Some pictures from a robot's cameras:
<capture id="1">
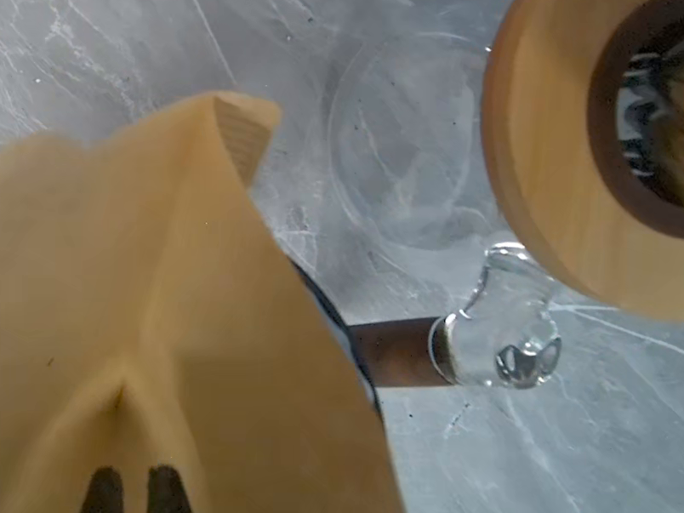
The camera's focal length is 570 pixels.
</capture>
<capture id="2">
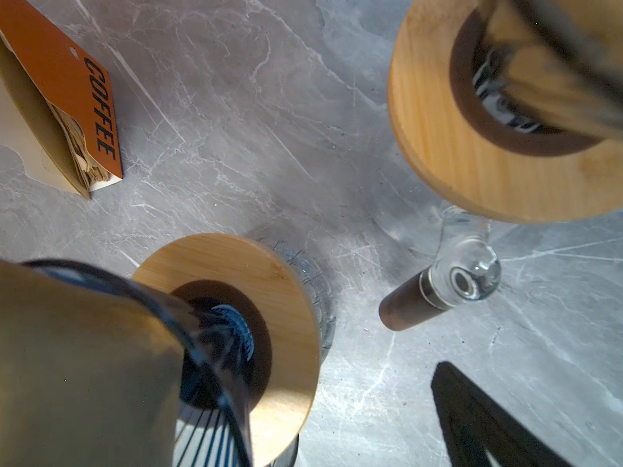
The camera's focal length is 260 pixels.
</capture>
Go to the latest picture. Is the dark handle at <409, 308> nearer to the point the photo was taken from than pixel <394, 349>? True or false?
true
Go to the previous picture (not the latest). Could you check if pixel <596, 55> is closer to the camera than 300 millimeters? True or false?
true
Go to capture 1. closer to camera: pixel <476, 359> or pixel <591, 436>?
pixel <476, 359>
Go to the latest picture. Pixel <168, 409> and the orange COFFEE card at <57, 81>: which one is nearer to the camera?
pixel <168, 409>
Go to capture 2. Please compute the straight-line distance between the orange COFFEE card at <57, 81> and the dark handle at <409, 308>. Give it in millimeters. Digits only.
285
